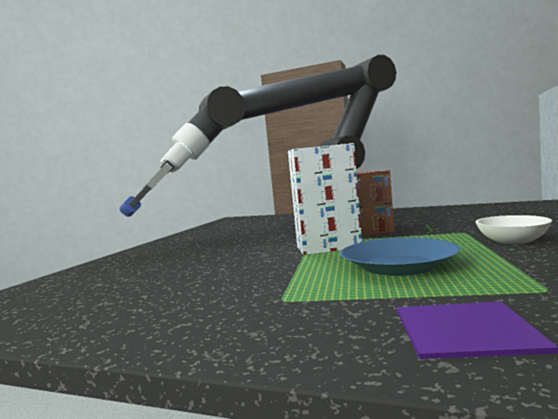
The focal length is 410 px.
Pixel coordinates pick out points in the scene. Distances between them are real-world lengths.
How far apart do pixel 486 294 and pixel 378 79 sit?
0.61 metres

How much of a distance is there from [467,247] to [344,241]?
18.6cm

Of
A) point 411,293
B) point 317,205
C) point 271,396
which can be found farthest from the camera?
point 317,205

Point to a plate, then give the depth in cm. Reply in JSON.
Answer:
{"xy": [399, 255], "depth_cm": 59.4}

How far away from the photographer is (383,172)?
30.61 inches

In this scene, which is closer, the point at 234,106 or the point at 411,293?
the point at 411,293

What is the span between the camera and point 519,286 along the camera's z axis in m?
0.43

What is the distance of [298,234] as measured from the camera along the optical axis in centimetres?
70.5

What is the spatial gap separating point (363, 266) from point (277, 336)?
19.6 cm

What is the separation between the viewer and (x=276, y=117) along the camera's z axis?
8.183 ft

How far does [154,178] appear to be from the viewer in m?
0.73

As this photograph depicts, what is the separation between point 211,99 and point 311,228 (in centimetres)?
31.9

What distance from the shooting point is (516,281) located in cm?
44.6

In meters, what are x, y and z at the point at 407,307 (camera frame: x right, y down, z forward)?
(0.123, 0.094, 0.393)

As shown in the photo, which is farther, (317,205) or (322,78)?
(322,78)

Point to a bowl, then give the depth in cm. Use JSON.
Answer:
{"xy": [513, 232], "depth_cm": 58.6}

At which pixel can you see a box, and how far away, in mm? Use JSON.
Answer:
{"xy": [325, 198], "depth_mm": 670}

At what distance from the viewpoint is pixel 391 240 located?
622mm

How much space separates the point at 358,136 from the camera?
2.965 feet

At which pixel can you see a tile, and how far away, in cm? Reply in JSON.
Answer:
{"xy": [471, 331], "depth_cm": 32.9}

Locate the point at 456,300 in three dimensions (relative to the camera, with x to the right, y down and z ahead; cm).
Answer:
(17.8, 9.1, 41.0)
